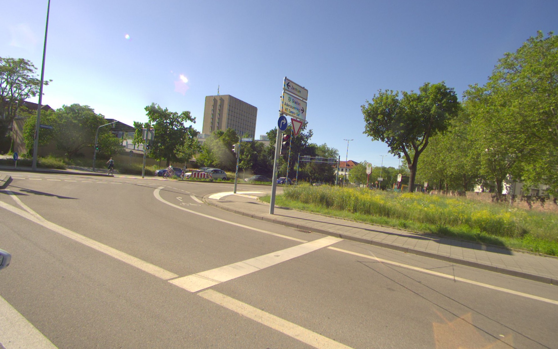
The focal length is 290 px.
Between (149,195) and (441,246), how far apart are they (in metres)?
12.3

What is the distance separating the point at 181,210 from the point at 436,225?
9993 millimetres

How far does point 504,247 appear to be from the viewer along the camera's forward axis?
9.22m

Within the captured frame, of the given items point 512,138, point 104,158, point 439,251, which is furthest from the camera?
point 104,158

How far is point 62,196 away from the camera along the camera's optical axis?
10.3 meters

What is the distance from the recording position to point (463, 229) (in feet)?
35.2

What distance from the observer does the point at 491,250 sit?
8839 millimetres

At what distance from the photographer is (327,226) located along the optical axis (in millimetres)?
10066

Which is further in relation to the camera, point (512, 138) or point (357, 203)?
point (512, 138)

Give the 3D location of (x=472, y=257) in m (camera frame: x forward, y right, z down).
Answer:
(7.67, 5.13, 1.94)

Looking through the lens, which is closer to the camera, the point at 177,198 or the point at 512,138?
the point at 177,198

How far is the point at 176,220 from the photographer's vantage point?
855 cm

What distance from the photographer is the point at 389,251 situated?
7816 mm

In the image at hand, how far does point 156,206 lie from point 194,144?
49.6m

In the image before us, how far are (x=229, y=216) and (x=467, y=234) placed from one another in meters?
8.51

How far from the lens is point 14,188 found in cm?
1071

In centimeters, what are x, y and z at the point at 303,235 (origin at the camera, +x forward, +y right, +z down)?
(864, 71, 154)

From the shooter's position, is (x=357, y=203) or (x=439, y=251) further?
(x=357, y=203)

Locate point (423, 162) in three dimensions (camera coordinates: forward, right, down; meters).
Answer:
(50.59, 25.23, -3.41)

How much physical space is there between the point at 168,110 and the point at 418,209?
159 feet

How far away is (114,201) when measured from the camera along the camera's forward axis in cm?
1069

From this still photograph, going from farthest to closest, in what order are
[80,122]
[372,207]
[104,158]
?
[104,158]
[80,122]
[372,207]

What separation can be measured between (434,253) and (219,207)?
8.43 meters
